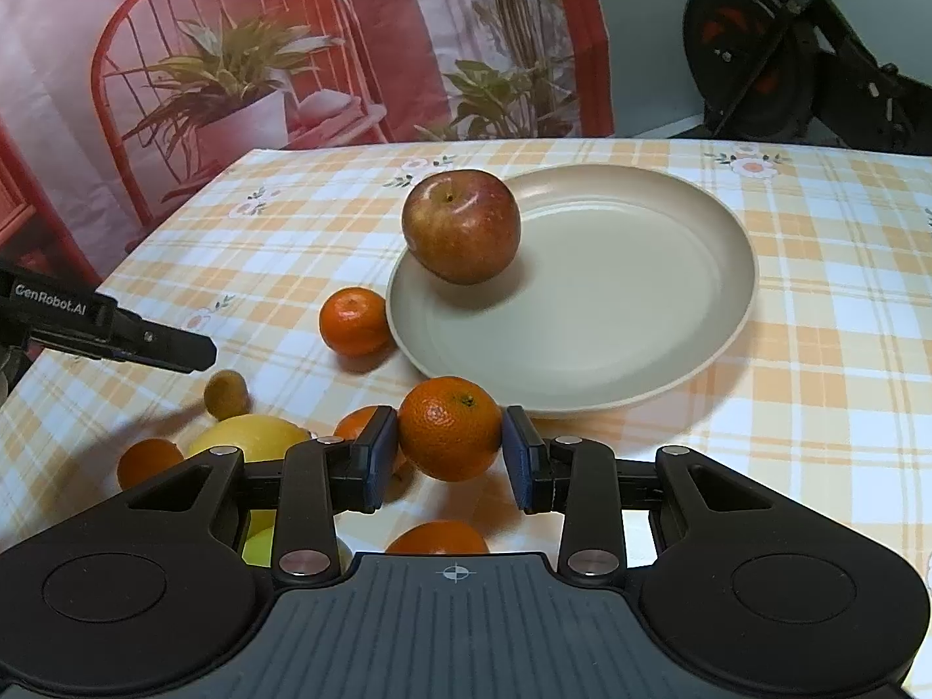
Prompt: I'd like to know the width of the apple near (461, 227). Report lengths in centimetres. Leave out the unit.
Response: 6.4

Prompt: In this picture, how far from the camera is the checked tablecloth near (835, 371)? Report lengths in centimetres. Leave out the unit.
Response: 17.7

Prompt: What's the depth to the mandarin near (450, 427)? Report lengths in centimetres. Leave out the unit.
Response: 13.2

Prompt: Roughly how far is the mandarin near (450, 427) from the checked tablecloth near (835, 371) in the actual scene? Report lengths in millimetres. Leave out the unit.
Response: 186

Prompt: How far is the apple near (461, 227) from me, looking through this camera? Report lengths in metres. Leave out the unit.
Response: 0.249

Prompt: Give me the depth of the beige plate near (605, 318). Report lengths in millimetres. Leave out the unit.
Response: 241

